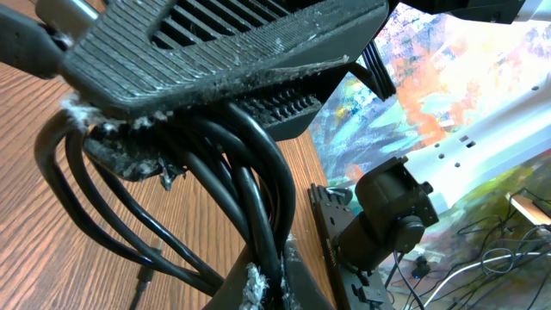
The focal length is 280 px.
Looking at the spot at pixel (414, 106) and the spot at pixel (87, 286), the one further back is the spot at pixel (414, 106).
From the look of it, the spot at pixel (55, 261) is 25.4 cm from the camera.
Between the spot at pixel (198, 133) and the spot at pixel (26, 146), the greater distance from the camera belongs to the spot at pixel (26, 146).
Ranking the spot at pixel (313, 200) and the spot at pixel (393, 219) by depth, the farther comes out as the spot at pixel (313, 200).
Measured in 3D, the distance from the spot at pixel (393, 219) to the spot at pixel (55, 261) is 33.3 cm.
The spot at pixel (198, 133) and the spot at pixel (313, 200) are 43.1 cm apart.
